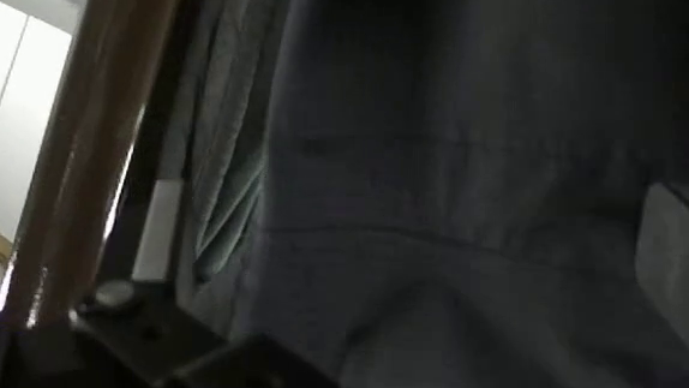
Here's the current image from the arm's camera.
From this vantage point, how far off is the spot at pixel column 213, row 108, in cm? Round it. ~40 centimeters.
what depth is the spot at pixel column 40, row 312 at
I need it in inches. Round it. ~14 inches.
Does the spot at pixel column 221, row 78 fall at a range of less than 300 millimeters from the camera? No.
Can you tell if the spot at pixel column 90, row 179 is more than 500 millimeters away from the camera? No.
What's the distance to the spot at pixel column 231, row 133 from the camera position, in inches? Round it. ~16 inches.
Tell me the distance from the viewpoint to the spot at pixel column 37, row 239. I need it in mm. ~344 millimeters.
